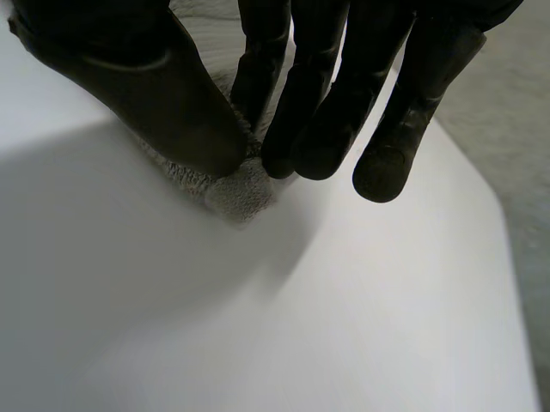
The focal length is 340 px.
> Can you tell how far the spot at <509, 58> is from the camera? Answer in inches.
I'd say 19.8 in.
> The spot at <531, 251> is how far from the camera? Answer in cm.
It's about 60.5 cm away.
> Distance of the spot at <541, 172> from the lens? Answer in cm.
I'd estimate 54.5 cm.
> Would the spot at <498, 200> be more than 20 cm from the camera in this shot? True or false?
True.
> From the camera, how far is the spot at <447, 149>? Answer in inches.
It's 21.0 in away.
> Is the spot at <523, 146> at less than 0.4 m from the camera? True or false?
False.
